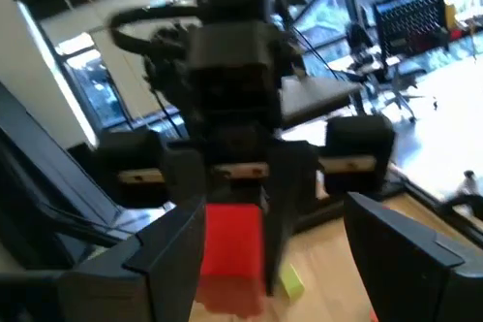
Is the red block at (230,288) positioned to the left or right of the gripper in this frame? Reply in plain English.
With the gripper as reference, the red block at (230,288) sits to the left.

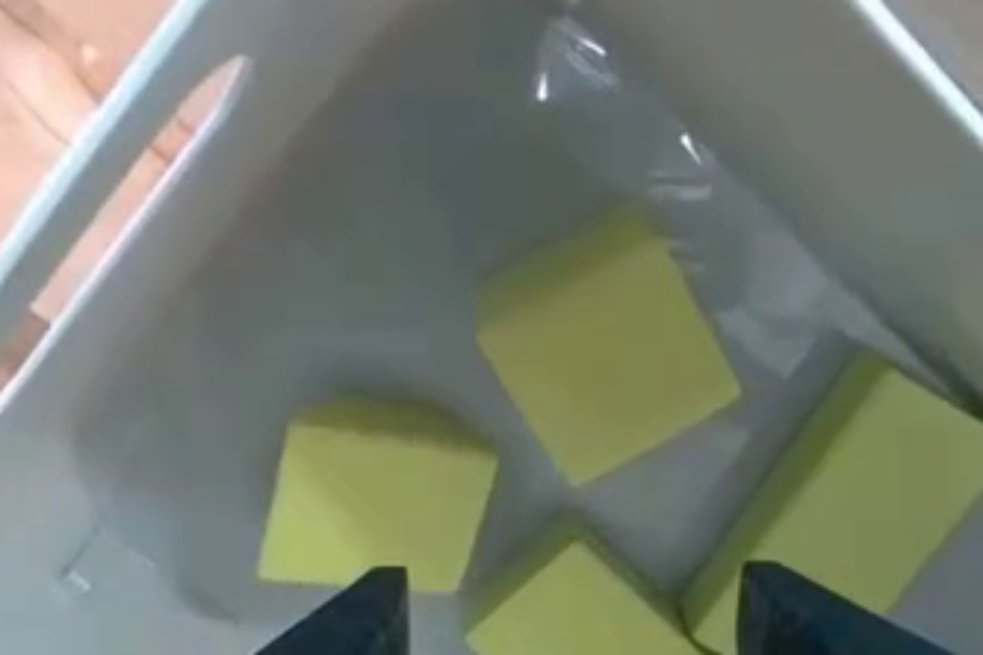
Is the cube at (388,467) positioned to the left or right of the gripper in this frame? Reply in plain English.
With the gripper as reference, the cube at (388,467) sits to the left.

